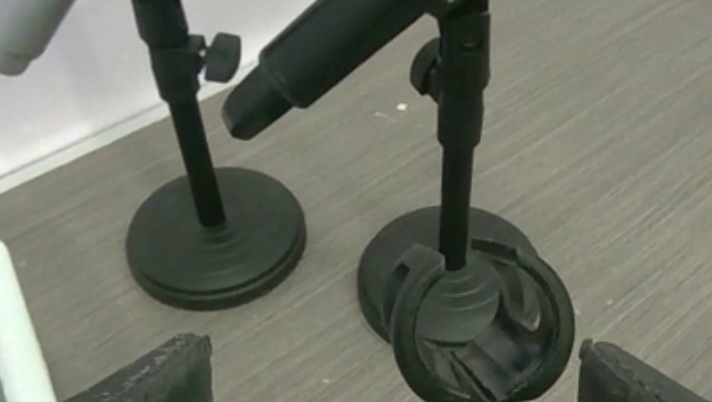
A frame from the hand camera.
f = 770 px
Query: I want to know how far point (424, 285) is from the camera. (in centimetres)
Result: About 16.3 centimetres.
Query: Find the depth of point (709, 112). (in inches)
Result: About 22.3 inches.
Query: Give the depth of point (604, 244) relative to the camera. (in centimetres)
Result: About 48.1 centimetres.
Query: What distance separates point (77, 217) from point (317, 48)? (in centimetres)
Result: About 27.1 centimetres.
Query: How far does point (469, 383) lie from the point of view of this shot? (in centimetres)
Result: About 16.4 centimetres.
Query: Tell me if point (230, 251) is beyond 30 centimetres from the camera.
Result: Yes.
